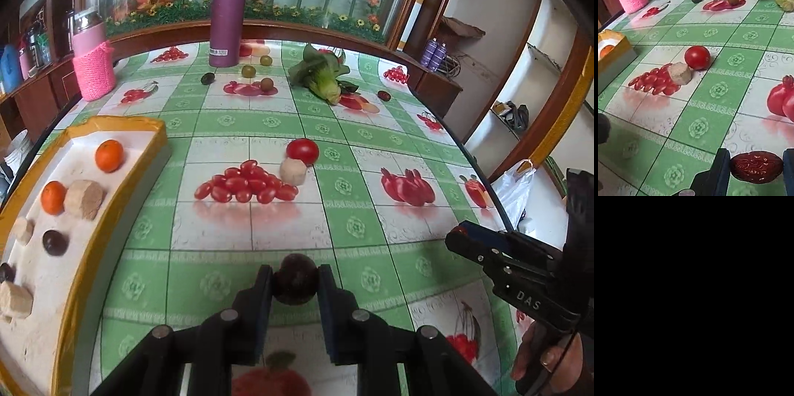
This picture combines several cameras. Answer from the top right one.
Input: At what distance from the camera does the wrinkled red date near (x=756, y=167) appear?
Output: It's 0.110 meters away.
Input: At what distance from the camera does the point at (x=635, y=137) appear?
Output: It's 0.232 meters away.
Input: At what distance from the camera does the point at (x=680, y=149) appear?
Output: It's 0.199 meters away.
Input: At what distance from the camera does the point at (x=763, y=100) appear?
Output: It's 0.198 meters away.
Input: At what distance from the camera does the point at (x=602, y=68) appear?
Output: It's 0.311 meters away.
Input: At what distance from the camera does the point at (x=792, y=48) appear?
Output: It's 0.231 meters away.
